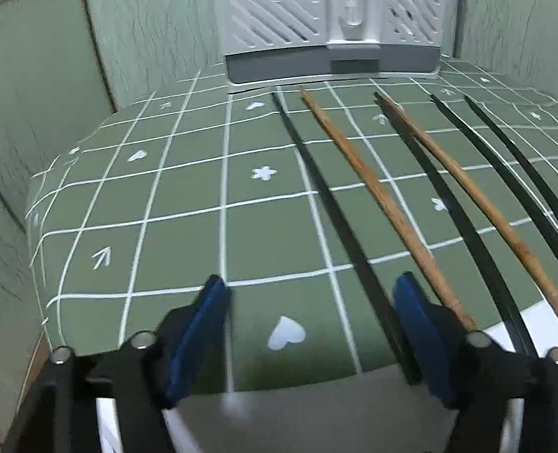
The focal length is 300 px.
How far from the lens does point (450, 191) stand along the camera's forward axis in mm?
157

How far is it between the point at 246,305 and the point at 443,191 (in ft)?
0.41

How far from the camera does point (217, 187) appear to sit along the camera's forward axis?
7.16 inches

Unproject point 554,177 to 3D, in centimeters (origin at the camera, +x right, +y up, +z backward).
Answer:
(20.4, 3.3, -15.5)

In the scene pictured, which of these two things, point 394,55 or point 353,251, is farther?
point 394,55

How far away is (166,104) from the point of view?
29.0 centimetres

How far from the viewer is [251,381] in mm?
103

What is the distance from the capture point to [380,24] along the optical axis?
9.52 inches

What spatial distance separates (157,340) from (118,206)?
13.3 centimetres

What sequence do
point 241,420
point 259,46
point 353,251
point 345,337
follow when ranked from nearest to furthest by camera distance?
point 241,420, point 345,337, point 353,251, point 259,46

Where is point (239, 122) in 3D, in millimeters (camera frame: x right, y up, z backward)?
(-33, 85, -237)

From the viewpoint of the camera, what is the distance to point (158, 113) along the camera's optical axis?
0.28 meters

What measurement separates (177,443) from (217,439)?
0.02 metres

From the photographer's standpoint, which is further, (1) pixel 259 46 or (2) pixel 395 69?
(2) pixel 395 69

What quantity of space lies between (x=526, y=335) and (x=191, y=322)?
0.13 meters

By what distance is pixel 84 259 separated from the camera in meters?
0.15

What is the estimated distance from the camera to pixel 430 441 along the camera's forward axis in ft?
0.25

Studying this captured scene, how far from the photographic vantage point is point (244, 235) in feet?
0.50

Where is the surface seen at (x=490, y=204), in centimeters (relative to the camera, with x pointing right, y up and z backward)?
(11.9, 1.1, -14.2)

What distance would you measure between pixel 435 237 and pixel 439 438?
0.10m

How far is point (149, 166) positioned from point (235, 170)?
0.232 ft

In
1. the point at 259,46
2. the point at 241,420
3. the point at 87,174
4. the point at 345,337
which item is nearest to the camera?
the point at 241,420
